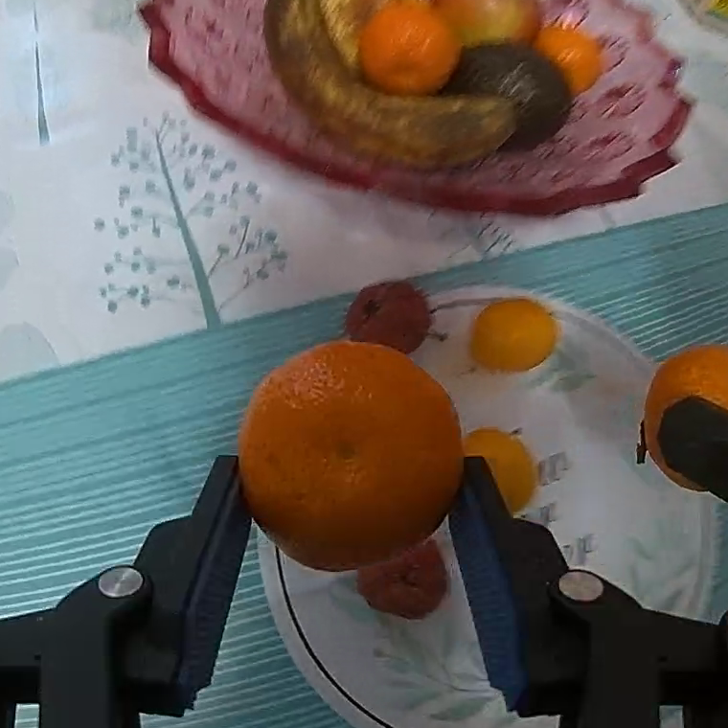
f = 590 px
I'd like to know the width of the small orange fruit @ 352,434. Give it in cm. Around 4.4 centimeters, I'd say.
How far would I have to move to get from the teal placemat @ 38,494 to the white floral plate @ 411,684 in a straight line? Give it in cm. Looks like 16.0 centimeters.
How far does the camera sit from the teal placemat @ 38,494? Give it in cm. It's 20.4 centimeters away.
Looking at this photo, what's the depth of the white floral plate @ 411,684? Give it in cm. 18.8 centimeters.
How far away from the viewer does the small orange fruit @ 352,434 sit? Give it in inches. About 4.1 inches from the camera.
